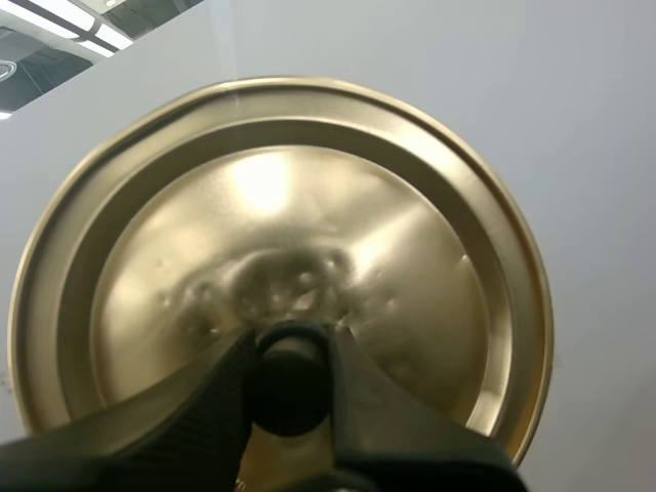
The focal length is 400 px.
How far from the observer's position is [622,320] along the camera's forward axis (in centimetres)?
32.6

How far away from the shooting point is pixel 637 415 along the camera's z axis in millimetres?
327

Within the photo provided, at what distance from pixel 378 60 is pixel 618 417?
347mm

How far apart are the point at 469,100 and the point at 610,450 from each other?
30.7 centimetres

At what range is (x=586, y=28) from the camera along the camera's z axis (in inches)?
12.08

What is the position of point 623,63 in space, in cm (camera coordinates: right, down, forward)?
(22.5, -14.2, 30.7)

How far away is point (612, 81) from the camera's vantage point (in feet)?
1.012

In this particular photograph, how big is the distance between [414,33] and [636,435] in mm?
372

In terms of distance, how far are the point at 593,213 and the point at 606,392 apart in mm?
147

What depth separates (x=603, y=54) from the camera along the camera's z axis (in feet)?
1.006

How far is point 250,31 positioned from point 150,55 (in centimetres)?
7.7

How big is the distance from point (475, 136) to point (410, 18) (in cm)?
10.3

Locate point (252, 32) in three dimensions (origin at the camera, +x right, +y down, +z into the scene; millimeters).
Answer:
(-62, -159, 296)

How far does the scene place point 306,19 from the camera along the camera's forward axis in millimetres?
300

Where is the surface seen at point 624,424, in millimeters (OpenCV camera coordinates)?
(239, 149, 326)

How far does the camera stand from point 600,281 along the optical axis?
1.068 ft

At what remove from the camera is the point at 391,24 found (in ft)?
0.989

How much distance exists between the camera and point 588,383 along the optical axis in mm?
324
